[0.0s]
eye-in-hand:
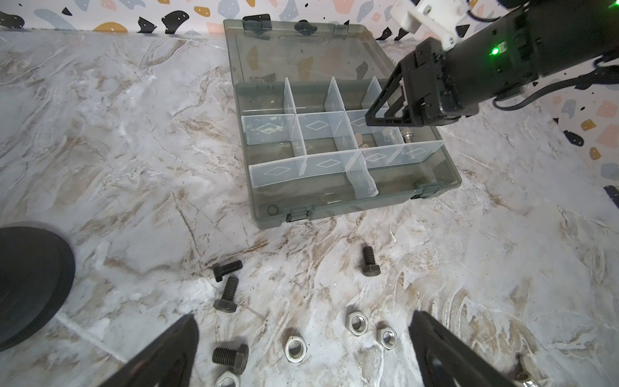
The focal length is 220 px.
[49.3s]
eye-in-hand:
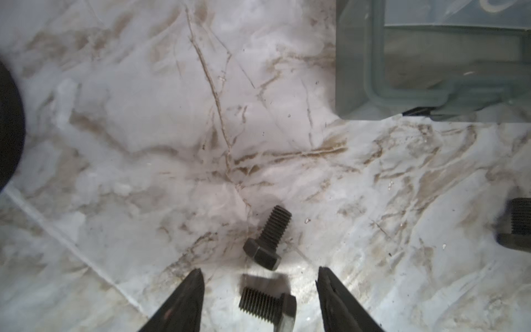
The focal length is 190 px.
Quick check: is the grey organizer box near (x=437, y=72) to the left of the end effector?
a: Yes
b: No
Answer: b
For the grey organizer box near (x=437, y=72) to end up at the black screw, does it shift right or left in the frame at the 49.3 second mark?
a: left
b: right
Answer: a
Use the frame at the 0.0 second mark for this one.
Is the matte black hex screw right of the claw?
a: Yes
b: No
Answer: b
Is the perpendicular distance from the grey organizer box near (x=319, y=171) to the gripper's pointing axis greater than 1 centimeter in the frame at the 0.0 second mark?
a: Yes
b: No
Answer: a
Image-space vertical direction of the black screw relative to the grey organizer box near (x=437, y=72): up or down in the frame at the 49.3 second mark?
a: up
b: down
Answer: b
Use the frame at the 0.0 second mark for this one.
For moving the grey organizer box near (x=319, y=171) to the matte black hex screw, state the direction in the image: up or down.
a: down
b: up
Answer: a
